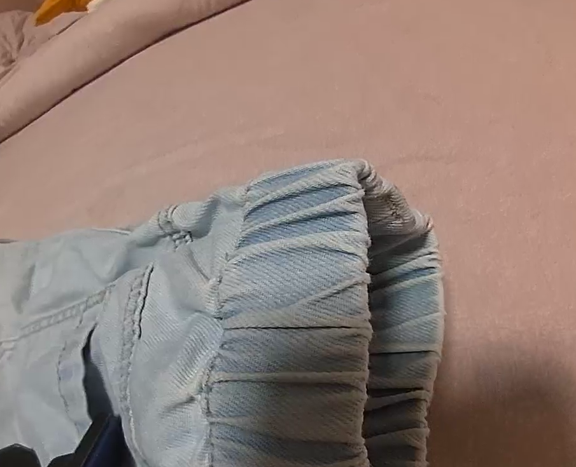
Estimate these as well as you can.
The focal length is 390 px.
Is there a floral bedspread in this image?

Nope

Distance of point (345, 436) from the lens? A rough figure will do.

Approx. 6 cm

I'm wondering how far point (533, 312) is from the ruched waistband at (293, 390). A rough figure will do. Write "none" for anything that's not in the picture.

Approx. 9 cm

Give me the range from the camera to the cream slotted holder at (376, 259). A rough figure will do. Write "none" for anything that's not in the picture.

none

